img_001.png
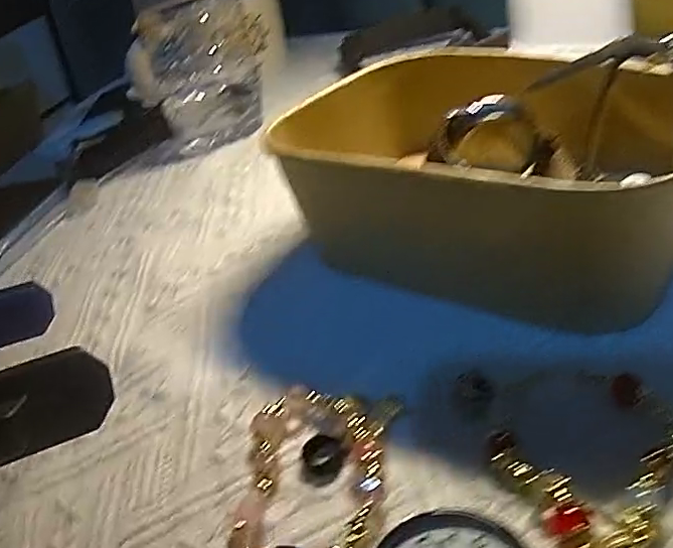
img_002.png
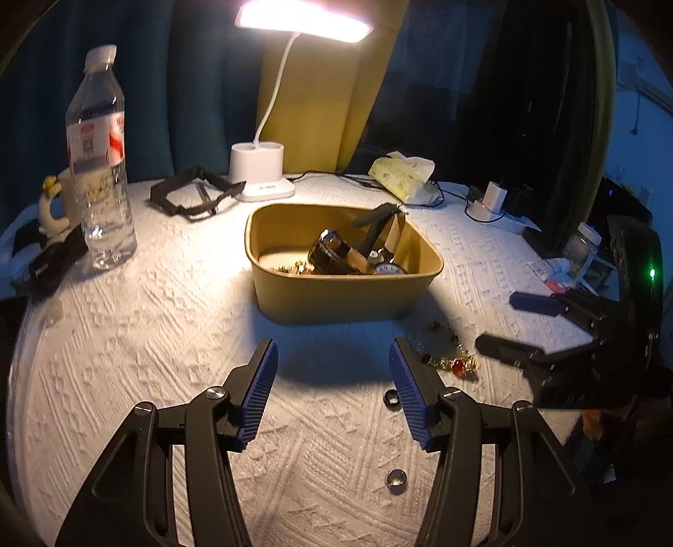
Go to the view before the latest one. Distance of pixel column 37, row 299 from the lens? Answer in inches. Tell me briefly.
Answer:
Around 7.8 inches.
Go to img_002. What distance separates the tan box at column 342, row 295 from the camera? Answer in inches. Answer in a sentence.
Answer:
I'd say 7.2 inches.
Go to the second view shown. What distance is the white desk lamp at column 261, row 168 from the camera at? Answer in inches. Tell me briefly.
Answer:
14.9 inches or so.
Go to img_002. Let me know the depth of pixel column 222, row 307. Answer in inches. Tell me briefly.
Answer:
Maybe 7.8 inches.
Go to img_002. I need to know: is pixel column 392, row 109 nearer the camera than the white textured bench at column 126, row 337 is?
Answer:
nope
